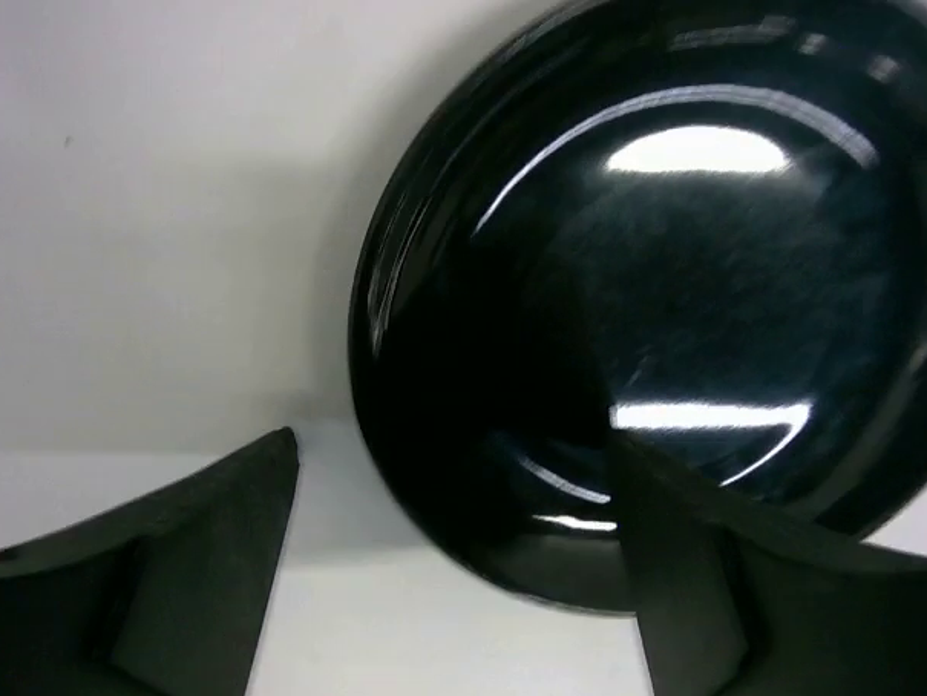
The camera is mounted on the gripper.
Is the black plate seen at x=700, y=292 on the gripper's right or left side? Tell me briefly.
Horizontally, the black plate seen at x=700, y=292 is offset from the gripper to the right.
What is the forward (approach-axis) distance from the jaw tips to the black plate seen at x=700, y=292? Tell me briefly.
The approach-axis offset between the TCP and the black plate seen at x=700, y=292 is 0.6 in.
